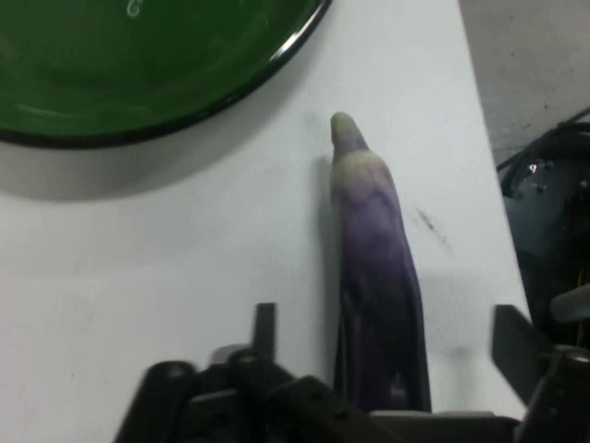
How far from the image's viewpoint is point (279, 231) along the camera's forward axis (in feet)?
0.76

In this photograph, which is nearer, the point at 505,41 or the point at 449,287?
the point at 449,287

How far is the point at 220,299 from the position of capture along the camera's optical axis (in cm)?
22.6

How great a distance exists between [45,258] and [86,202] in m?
0.03

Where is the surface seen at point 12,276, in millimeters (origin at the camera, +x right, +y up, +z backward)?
(-115, -23, -229)

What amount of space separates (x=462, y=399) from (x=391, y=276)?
2.66 inches

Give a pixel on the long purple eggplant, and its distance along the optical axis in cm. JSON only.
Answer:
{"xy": [377, 276], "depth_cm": 18.8}

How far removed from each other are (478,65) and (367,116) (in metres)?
0.86

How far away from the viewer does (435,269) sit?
229 millimetres

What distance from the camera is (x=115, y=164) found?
23.8 centimetres

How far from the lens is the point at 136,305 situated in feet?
0.74

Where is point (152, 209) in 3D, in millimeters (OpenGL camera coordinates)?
(-60, 5, -234)

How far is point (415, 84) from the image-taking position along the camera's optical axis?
246mm

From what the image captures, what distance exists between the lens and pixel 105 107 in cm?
22.6

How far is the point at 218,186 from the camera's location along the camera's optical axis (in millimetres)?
236

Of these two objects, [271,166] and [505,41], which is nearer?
[271,166]

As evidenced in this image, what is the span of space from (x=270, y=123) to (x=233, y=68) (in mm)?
29
